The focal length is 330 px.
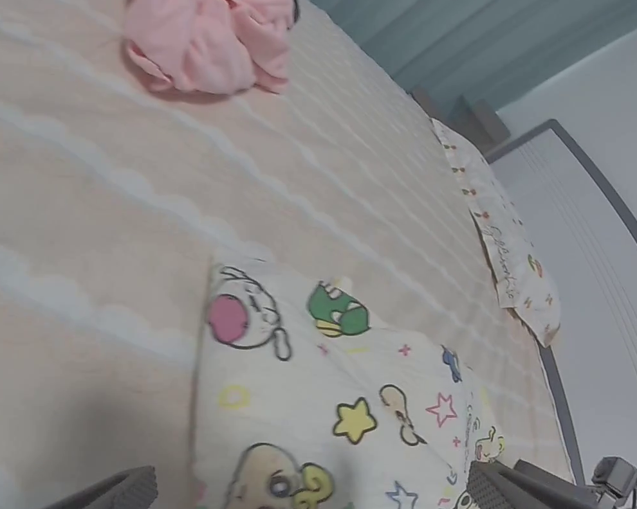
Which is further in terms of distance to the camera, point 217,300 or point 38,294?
point 217,300

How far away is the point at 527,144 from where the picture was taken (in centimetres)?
128.6

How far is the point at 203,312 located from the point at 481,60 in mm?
1778

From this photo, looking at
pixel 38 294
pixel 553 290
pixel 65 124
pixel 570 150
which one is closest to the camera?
pixel 38 294

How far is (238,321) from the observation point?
0.152 m

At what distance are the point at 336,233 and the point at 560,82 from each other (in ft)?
5.675

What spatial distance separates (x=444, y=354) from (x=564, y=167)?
1300 mm

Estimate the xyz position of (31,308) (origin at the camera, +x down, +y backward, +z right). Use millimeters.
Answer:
(17, -105, -114)

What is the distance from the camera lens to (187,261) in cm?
17.4

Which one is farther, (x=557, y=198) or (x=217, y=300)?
(x=557, y=198)

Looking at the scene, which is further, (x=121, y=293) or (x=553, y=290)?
(x=553, y=290)

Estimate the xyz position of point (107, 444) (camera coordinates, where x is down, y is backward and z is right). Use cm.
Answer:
(7.0, -10.0, -8.1)

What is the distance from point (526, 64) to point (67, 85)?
1855 mm

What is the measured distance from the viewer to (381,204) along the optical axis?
41.5 cm

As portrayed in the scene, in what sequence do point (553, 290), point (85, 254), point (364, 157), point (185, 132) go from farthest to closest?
1. point (553, 290)
2. point (364, 157)
3. point (185, 132)
4. point (85, 254)

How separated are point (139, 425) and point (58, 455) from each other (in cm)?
3.5

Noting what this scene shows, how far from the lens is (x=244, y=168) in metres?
0.249

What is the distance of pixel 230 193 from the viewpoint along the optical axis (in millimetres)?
225

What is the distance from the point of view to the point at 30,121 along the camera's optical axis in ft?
0.458

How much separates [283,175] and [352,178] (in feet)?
0.421

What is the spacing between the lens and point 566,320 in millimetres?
877

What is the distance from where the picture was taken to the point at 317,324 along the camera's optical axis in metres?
0.182

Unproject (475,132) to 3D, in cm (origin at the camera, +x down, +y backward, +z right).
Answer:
(-59.0, -146.9, 72.8)
